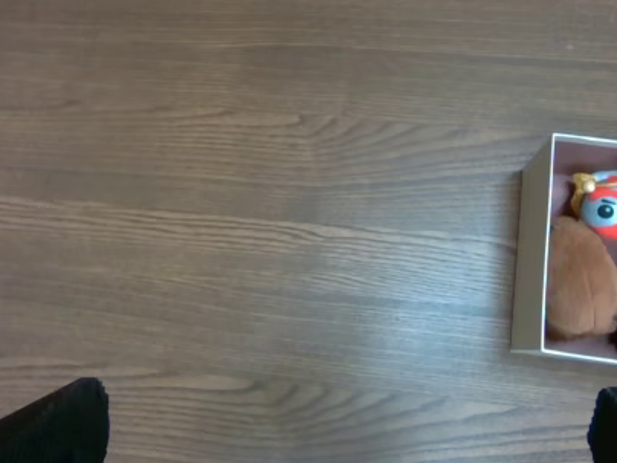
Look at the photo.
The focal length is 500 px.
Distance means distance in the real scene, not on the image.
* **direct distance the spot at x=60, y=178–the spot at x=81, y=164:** 3 cm.
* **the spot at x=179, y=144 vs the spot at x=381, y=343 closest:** The spot at x=381, y=343.
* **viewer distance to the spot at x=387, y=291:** 50 cm.
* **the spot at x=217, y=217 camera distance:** 54 cm.
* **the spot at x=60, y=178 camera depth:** 57 cm.
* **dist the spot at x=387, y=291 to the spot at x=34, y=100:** 46 cm.
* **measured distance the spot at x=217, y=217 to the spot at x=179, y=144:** 10 cm.
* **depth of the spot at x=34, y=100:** 60 cm.
